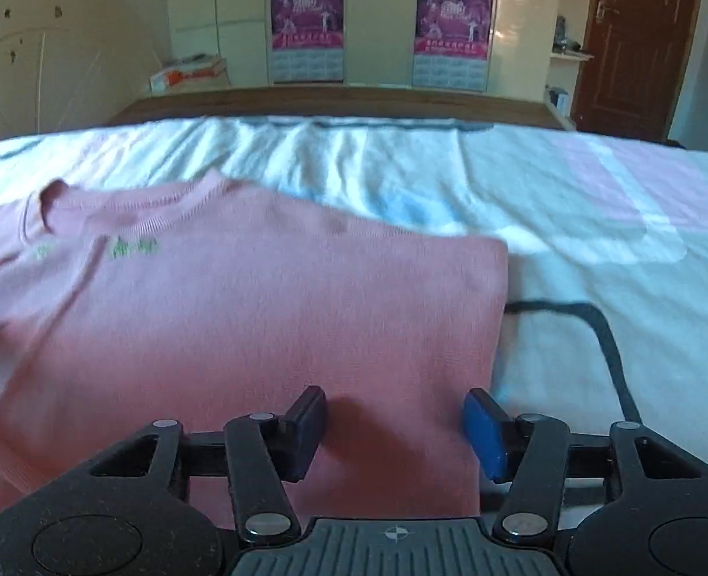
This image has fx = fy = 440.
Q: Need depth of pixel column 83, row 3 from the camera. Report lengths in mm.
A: 1262 mm
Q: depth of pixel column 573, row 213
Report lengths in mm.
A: 265 mm
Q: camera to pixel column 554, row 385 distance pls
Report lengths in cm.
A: 16.8 cm
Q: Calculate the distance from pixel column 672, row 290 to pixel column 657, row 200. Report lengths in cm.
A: 11.9 cm
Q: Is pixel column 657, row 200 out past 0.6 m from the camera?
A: no
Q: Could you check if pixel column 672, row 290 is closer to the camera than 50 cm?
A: yes
